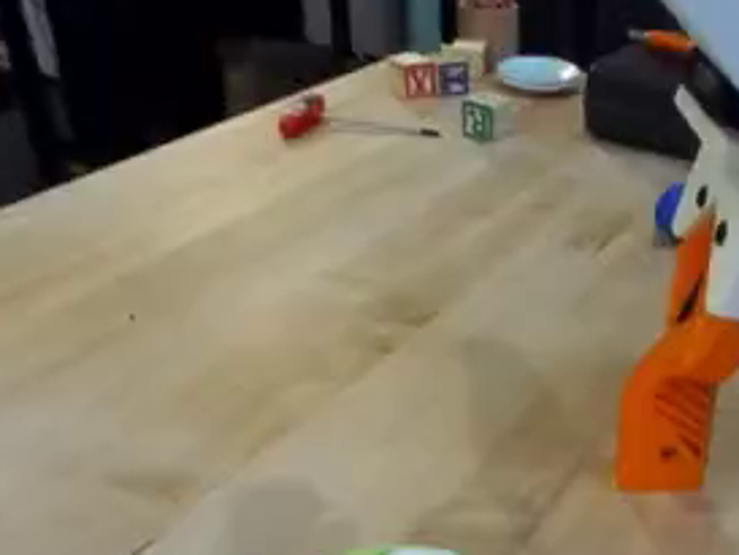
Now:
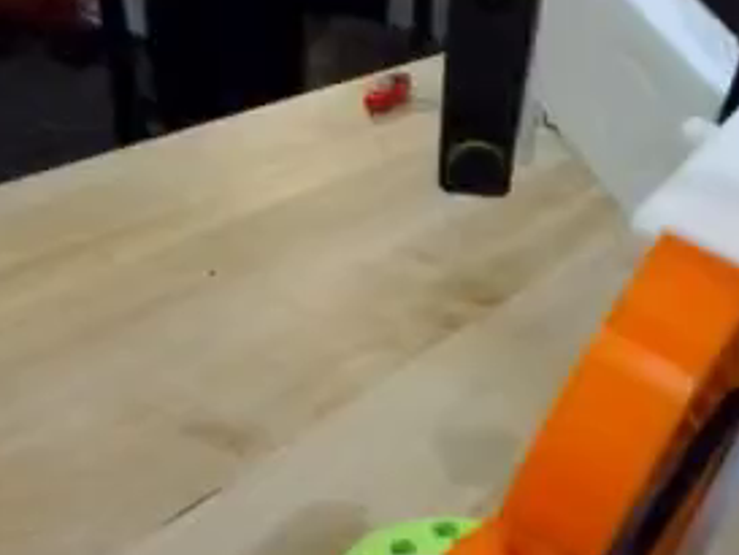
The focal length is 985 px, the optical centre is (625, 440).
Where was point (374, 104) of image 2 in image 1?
[289, 129]
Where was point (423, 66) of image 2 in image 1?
[340, 85]
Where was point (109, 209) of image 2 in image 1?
[21, 261]
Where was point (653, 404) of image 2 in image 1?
moved
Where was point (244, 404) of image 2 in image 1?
[175, 449]
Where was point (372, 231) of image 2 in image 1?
[296, 258]
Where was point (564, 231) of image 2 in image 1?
[492, 241]
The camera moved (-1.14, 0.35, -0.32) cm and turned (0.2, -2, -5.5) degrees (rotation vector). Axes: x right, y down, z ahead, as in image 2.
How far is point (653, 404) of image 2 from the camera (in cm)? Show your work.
Match in image 1: it moved, so can't triangulate
Estimated depth: about 14.2 cm
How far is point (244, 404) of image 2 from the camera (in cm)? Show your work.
Match in image 1: (175, 449)
Lens distortion: small
Corrected for the turn = (175, 449) rotated by (-0.2, 2, 5.5) degrees = (217, 411)
Parallax in x = 217 - 244 = -27 px
Pixels from centre = 217 - 625 = -408 px
Depth = (focal length * move right - pixels from centre * move ahead) / parallax = (985 * (-1.14) - (-408) * (-0.32)) / (-27) = (-1122.9 - 130.56) / (-27) = -1253.46 / (-27) = 46.4 cm
